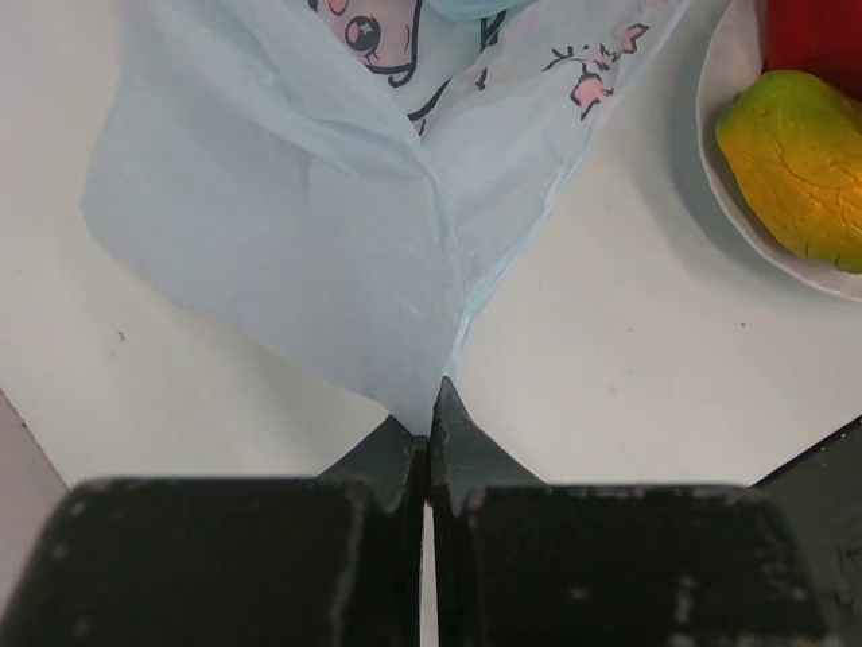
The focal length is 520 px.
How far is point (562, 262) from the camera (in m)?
0.328
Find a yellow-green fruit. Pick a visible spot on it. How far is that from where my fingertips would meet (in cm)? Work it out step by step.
Where the fingertips would meet: pixel (428, 381), depth ≈ 14.9 cm
Yellow-green fruit: pixel (788, 138), depth ≈ 23.3 cm
Ahead = object depth − fingertip depth = 23.3 − 14.9 = 8.4 cm
Right of the fingertips ≈ 16.0 cm
Down from the fingertips ≈ -9.8 cm
Straight-line distance = √(ahead² + right² + down²) = √(8.4² + 16.0² + (-9.8)²) = 20.6 cm
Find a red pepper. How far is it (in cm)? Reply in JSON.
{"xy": [812, 34], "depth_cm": 24.7}
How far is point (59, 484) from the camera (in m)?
0.376
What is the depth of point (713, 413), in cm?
31.9
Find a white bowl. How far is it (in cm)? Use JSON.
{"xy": [732, 70], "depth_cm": 28.0}
